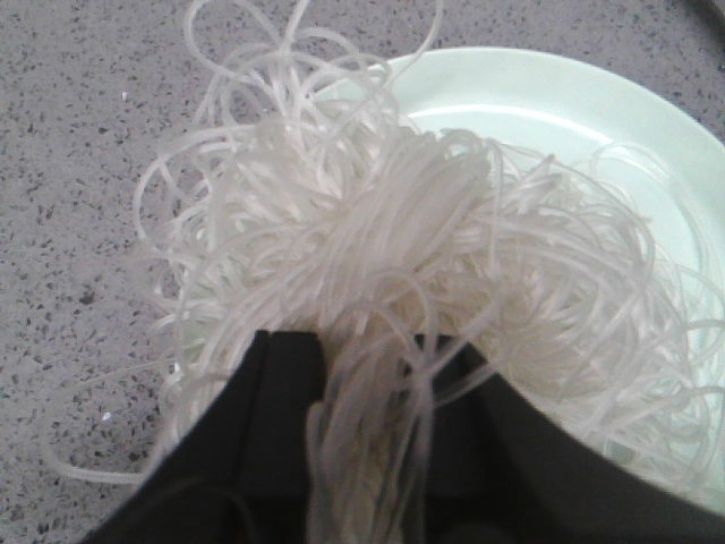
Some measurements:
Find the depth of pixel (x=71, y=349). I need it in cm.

roughly 18.1 cm

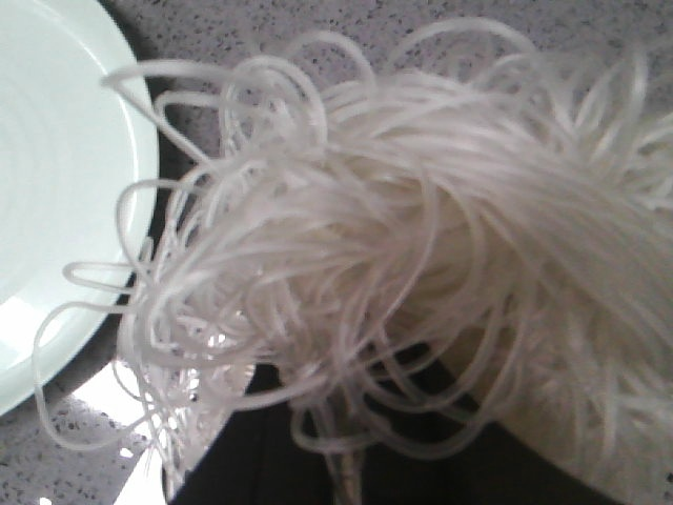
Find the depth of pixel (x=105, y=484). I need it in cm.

roughly 17.4 cm

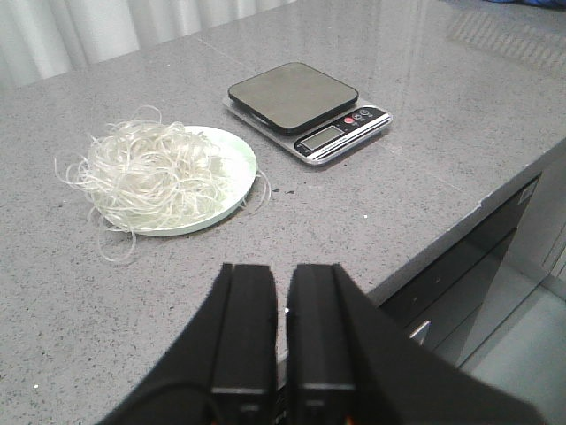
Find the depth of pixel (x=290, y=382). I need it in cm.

roughly 8.3 cm

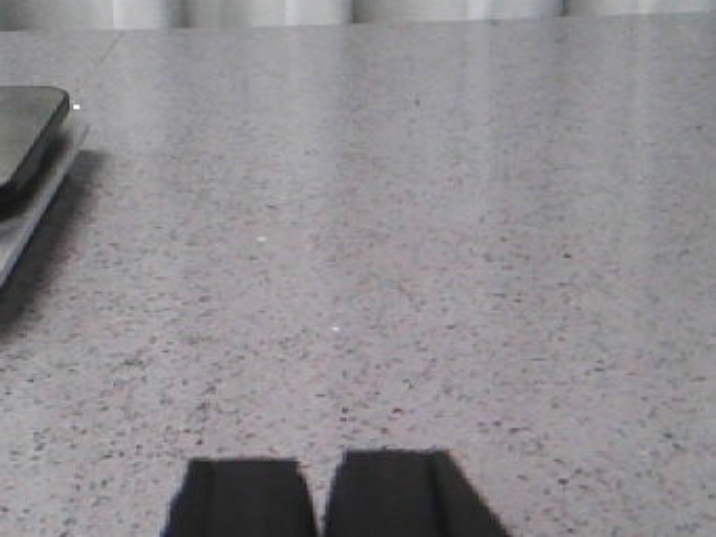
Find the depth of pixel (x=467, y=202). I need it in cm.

roughly 44.7 cm

